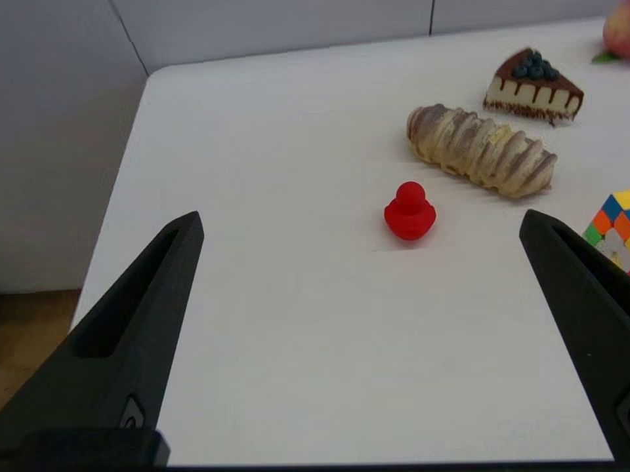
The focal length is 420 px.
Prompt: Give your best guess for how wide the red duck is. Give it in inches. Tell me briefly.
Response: Close to 1.7 inches.

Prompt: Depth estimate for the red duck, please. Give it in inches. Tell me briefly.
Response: I'd say 14.9 inches.

